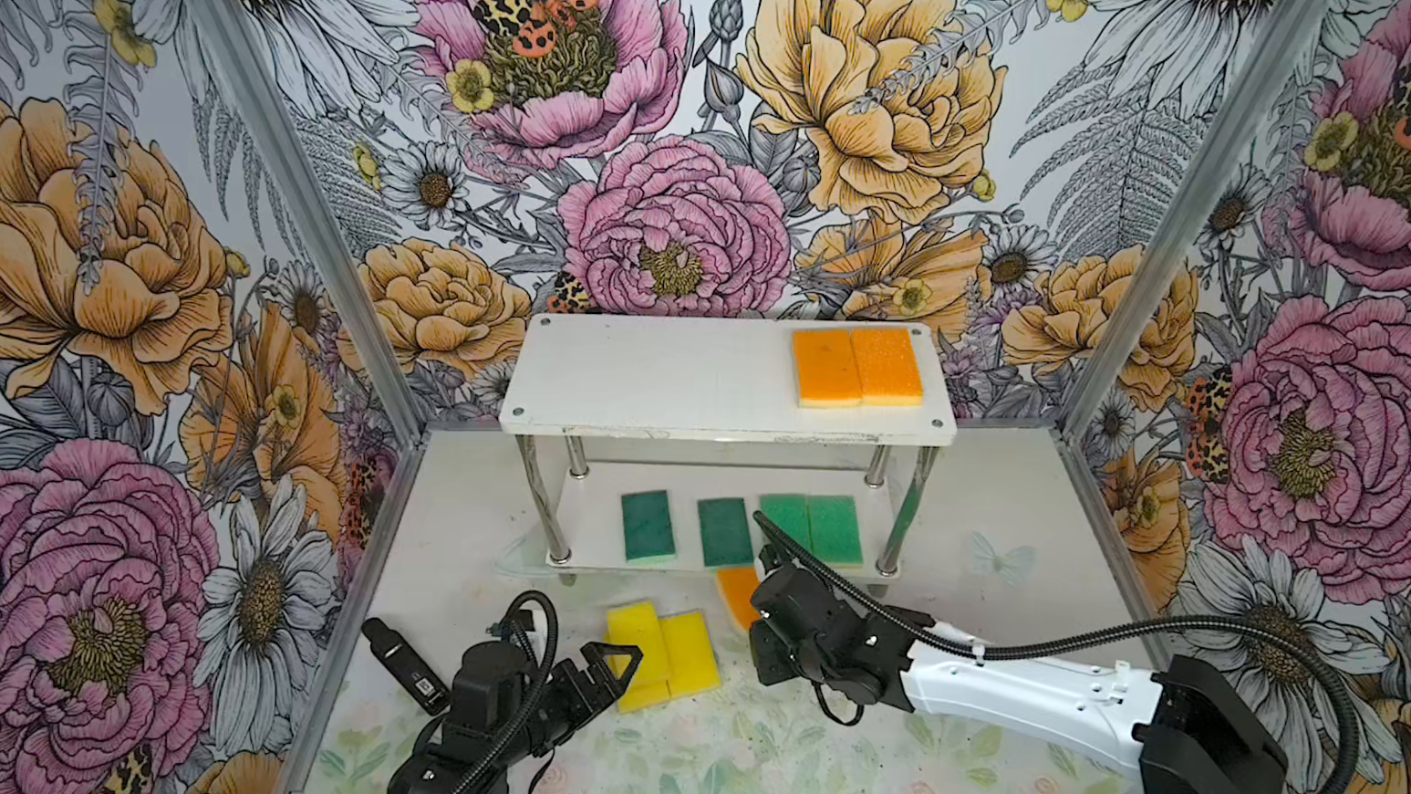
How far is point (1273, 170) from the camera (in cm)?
84.7
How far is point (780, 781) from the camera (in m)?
0.85
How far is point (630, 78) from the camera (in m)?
0.86
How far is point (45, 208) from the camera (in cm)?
59.0
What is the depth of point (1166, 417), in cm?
104.7
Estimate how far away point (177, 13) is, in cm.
74.3
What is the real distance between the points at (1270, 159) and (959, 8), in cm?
42.6
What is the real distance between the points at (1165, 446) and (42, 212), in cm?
133.9
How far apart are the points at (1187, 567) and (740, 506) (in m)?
0.65
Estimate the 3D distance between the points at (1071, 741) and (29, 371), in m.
0.87
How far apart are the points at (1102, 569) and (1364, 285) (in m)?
0.48
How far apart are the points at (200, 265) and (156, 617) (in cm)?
38.4
